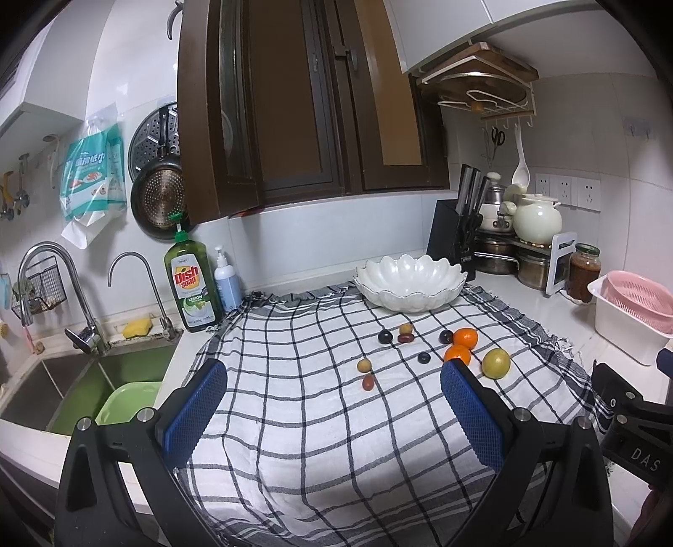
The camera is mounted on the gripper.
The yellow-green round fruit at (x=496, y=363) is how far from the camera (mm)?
322 mm

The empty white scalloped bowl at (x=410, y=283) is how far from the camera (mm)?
699 mm

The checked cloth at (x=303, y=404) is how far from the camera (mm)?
351 mm

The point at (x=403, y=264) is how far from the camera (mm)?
737 mm

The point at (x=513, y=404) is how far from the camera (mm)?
272 mm

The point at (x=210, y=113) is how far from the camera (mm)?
324 mm

